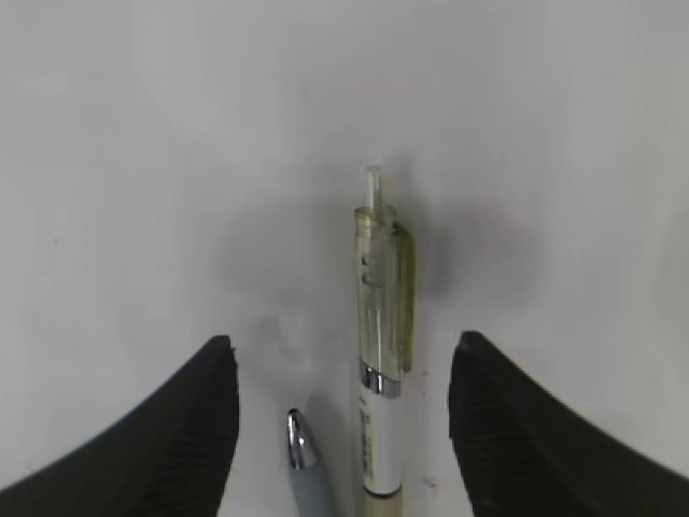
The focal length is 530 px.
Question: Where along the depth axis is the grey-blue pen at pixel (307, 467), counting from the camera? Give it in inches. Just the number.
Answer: 6.1

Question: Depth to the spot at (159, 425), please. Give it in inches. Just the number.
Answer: 3.1

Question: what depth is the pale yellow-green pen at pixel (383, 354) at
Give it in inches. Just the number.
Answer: 5.7

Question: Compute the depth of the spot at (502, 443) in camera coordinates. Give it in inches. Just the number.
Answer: 3.4

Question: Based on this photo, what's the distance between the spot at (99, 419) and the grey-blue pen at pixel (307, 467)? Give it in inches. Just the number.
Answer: 2.6

